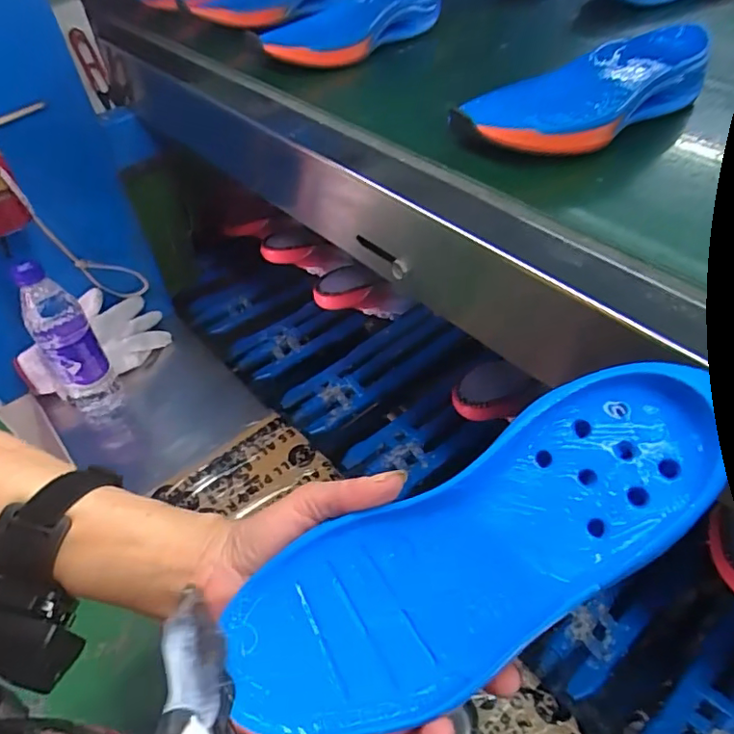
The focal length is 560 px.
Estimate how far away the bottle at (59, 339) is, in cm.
69.1
